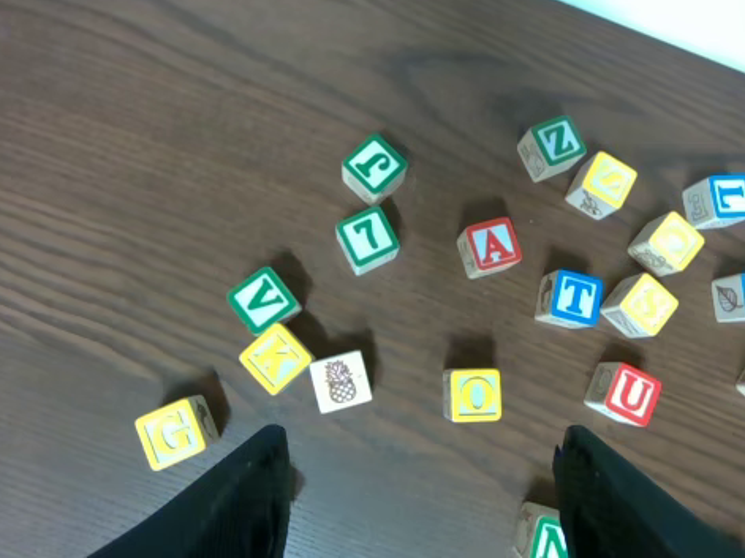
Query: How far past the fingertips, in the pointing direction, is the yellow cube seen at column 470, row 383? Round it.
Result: 17 centimetres
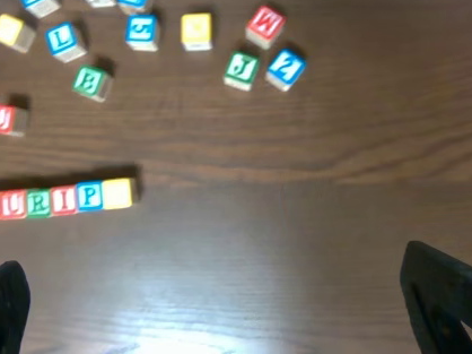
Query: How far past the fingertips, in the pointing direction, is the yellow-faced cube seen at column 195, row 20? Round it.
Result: 35 centimetres
